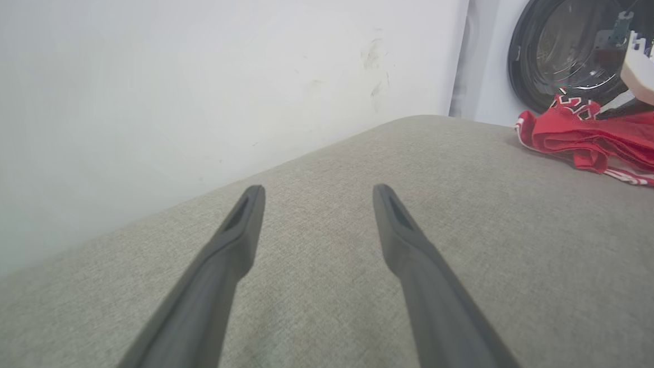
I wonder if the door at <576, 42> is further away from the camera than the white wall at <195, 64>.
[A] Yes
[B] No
A
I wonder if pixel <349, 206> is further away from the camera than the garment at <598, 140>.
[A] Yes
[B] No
B
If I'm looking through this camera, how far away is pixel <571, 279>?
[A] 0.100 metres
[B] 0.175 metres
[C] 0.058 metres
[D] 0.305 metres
B
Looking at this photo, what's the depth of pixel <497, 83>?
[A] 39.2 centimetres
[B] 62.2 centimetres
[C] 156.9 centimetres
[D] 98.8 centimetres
D
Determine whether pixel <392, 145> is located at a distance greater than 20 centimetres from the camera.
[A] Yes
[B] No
A
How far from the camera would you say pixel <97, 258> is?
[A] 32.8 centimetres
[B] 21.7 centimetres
B
